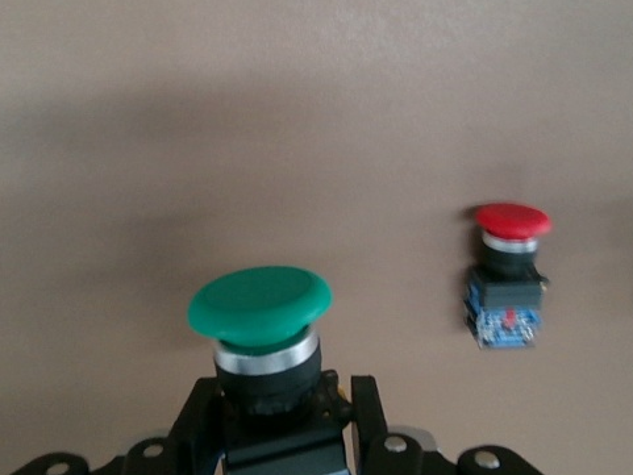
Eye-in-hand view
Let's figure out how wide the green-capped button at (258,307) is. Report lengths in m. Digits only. 0.036
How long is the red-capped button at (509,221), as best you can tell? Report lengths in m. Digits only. 0.037
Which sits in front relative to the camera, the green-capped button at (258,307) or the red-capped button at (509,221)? green-capped button
